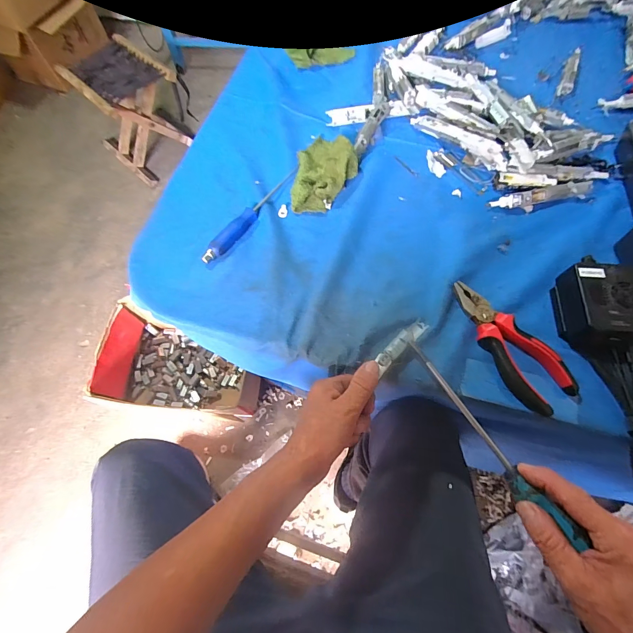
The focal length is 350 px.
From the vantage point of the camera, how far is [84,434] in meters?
0.967

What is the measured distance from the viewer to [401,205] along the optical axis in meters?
0.462

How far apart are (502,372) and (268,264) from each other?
29.1cm

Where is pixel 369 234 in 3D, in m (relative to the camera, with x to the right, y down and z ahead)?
(0.068, -0.104, 0.446)

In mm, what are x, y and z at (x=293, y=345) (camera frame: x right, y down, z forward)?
(-25, 32, 392)

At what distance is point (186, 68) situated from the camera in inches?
63.00

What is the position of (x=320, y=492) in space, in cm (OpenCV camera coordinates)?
(1.0, 45.0, 89.9)

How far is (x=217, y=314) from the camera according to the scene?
0.410 meters

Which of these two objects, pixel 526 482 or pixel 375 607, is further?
pixel 375 607

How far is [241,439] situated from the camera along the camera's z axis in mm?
961

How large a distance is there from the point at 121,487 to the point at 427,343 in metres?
0.428

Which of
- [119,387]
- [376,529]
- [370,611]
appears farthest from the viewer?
[119,387]

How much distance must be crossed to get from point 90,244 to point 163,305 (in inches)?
42.34

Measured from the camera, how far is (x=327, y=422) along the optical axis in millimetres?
317

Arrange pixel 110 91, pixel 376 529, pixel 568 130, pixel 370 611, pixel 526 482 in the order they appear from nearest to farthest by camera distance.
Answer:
pixel 526 482, pixel 370 611, pixel 376 529, pixel 568 130, pixel 110 91

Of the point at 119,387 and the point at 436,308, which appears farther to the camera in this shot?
the point at 119,387

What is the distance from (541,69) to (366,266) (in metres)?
0.476

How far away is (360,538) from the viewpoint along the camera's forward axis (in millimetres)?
460

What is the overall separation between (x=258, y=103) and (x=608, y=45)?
58.8 cm

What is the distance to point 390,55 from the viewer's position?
1.853 feet

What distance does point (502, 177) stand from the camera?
0.463m

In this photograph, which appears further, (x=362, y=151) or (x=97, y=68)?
(x=97, y=68)

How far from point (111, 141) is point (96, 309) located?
740 millimetres
